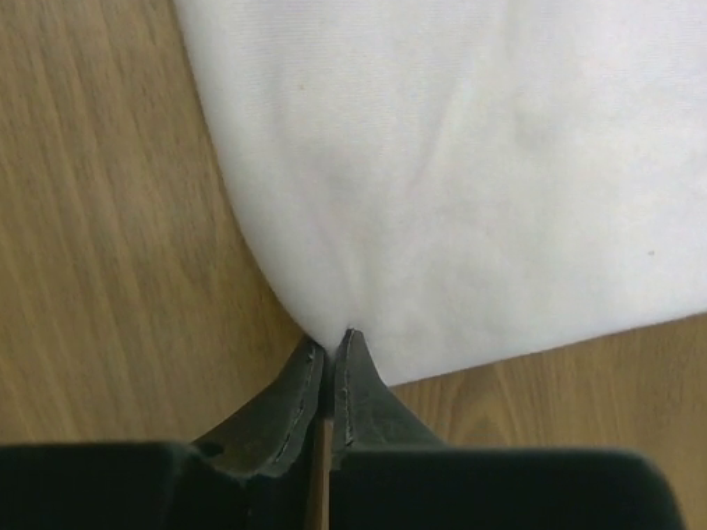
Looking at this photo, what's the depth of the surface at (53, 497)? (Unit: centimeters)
3.2 cm.
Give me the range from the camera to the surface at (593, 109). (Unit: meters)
0.151 m.
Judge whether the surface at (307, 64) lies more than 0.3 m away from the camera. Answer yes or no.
No.
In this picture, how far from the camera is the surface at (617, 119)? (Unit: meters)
0.153 m.
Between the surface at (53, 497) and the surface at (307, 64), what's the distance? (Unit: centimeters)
12.6 cm.
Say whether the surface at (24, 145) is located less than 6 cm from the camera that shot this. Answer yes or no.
No.
